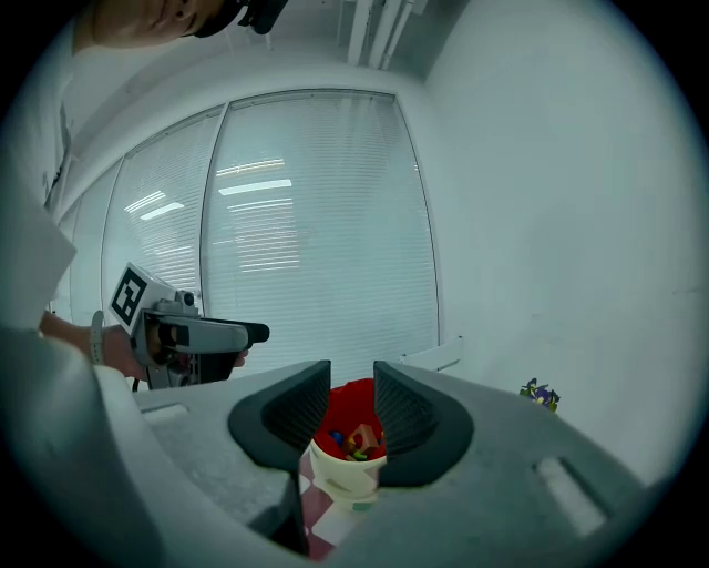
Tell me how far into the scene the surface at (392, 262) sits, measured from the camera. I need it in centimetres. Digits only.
73.3
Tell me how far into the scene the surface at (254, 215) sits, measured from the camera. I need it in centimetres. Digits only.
64.1
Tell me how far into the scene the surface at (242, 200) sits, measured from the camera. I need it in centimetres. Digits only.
63.0
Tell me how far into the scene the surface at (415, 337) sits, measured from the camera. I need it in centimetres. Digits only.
74.2
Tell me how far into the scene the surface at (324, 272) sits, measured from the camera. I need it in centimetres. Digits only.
68.7
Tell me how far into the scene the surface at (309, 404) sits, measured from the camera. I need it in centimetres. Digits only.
7.6
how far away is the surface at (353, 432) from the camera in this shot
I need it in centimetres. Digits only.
28.3
